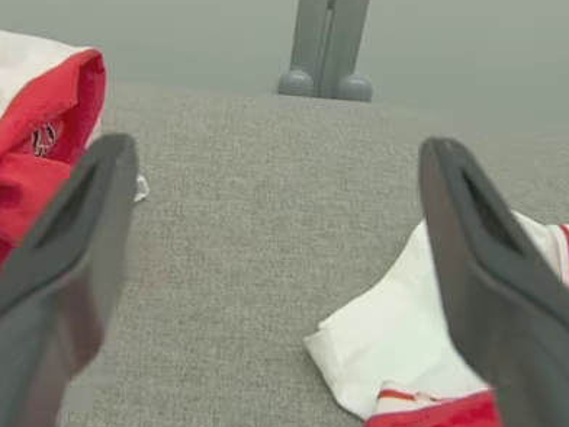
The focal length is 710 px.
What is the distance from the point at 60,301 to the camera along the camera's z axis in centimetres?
7.9

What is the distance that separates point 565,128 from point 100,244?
456 millimetres

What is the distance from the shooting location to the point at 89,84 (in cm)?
31.2

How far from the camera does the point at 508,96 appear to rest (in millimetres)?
844

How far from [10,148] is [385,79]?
614mm

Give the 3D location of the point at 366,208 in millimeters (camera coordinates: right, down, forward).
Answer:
(41, -4, 358)

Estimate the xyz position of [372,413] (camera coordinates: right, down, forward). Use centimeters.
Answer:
(3.0, 6.7, 25.5)

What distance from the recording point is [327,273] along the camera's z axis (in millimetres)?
313

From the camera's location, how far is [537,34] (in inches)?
31.47

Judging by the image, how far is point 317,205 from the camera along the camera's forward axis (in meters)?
0.354

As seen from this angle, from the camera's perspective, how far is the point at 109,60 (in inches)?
30.29

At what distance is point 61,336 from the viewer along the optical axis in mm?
80

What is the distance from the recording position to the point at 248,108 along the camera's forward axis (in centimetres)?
44.6

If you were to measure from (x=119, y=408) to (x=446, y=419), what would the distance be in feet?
0.353

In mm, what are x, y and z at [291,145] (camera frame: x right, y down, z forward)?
(4, -39, 405)

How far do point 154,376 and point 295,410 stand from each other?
2.00 inches

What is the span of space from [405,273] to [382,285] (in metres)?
0.011

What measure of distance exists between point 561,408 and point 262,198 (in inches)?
11.27
